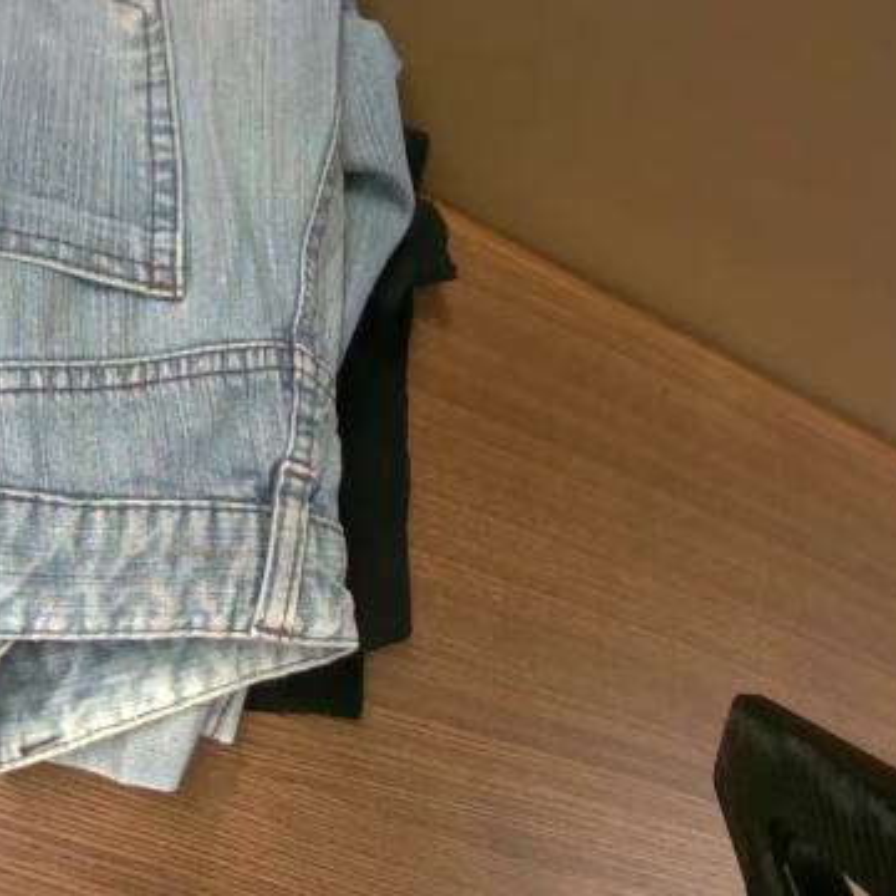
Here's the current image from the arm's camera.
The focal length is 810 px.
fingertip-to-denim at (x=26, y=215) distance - 19.3 cm.
